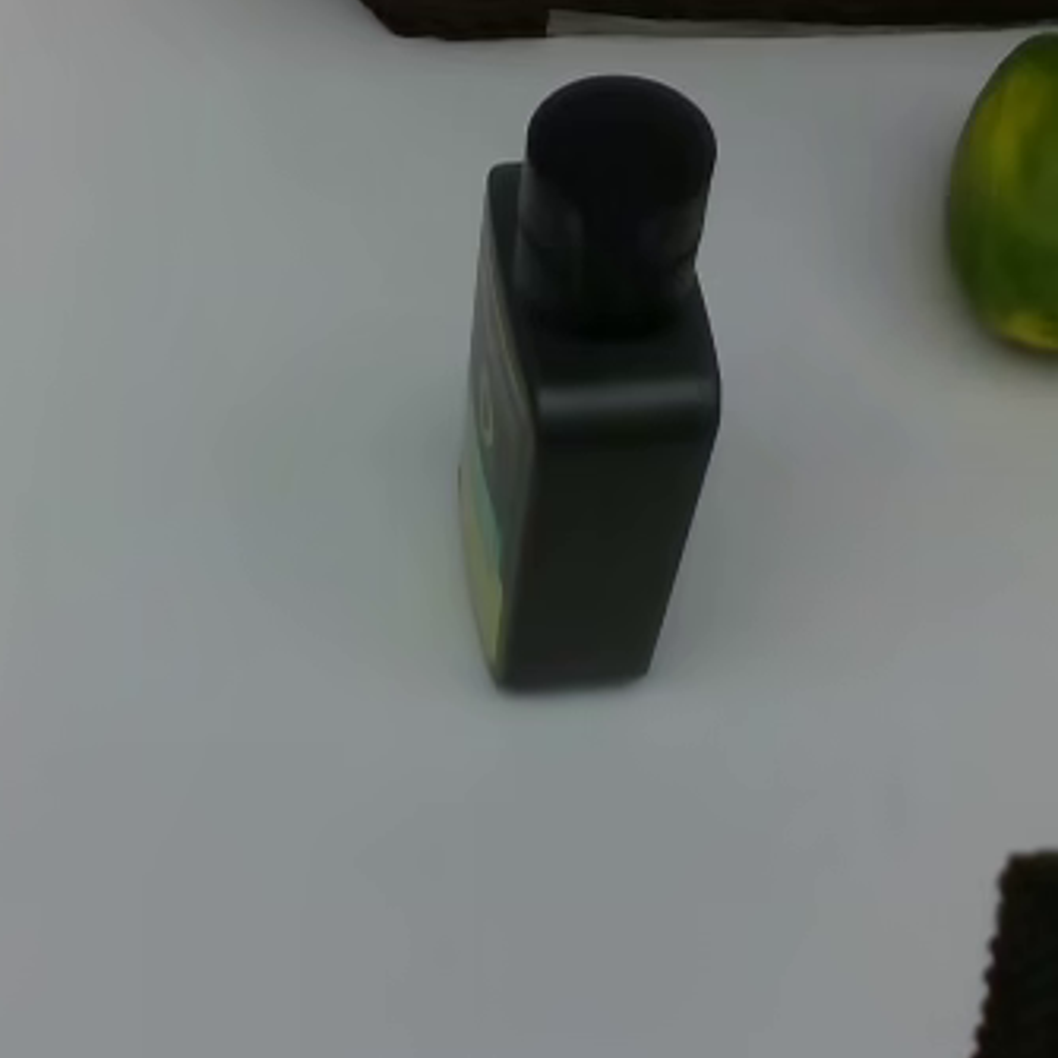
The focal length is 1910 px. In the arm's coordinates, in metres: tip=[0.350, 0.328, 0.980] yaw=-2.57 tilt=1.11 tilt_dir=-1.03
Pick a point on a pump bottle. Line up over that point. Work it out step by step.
Pump bottle: at (589, 415)
Where the gripper would land: below the picture
Offset right in the picture ≈ 0.047 m
Offset up in the picture ≈ 0.165 m
Picture right, in the arm's axes = (cos(yaw), sin(yaw)) = (cos(-2.57), sin(-2.57)) = (-0.841, -0.541)
Picture up, in the arm's axes = (-sin(yaw), cos(yaw)) = (0.541, -0.841)
Move = offset right · picture right + offset up · picture up = 0.047 · (-0.841, -0.541) + 0.165 · (0.541, -0.841) = (0.050, -0.164) m
Goal = tip + move = (0.350, 0.328) + (0.050, -0.164) = (0.400, 0.164) m
Distance to move = √(0.050² + (-0.164)²) = 0.171 m
Lined up before moving (within 0.02 m)? 0.171 ≥ 0.02, so no
